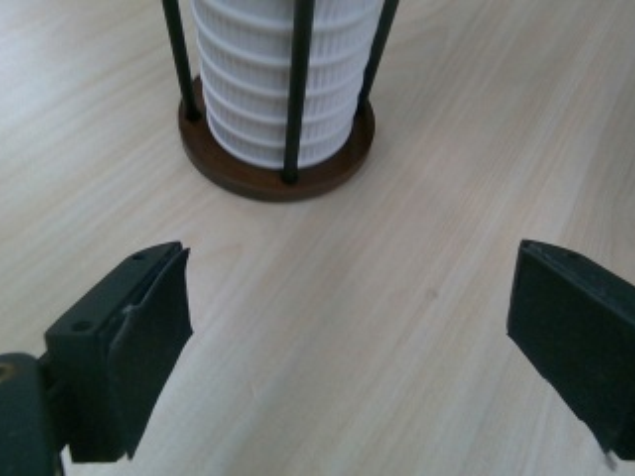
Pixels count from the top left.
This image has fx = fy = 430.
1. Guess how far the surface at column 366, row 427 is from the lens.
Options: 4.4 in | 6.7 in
6.7 in
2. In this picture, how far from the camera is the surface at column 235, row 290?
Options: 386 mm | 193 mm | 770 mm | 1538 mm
193 mm
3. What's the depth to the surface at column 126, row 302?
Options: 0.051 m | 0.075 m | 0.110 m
0.075 m
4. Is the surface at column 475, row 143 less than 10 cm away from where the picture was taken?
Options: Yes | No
No
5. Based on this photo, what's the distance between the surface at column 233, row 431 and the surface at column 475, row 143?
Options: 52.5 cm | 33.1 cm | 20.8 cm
20.8 cm
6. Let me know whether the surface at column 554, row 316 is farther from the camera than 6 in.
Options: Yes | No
No
